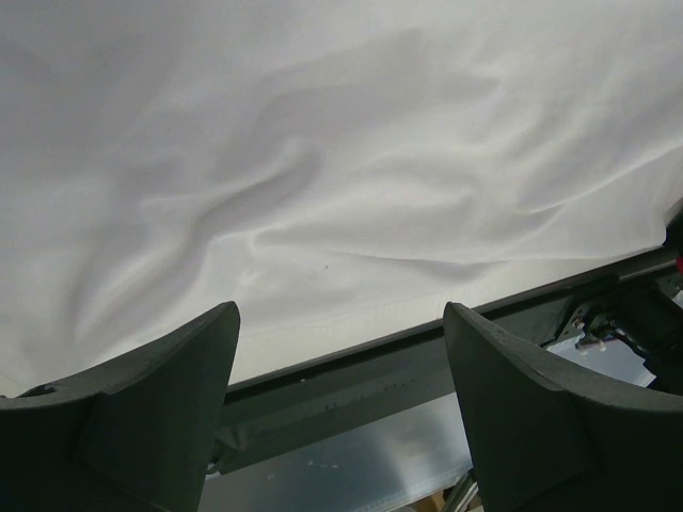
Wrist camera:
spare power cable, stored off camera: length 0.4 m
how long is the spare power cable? The spare power cable is 0.4 m long.
Let me know the depth of the metal rail located at [351, 374]. Report lengths in cm. Just the number. 38.8
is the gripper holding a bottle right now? no, nothing between the fingers
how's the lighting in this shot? It's fairly dim, with soft shading across the folds and dark areas near the bottom.
From the camera, how far is the spot at [109, 211] in cm? Just the number. 20.1
In this image, is the spot at [505, 129] over 10 cm away from the camera? Yes
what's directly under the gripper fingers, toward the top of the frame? a rumpled white cloth
Range to the cloth located at [321, 192] in cm? Just the number. 24.0
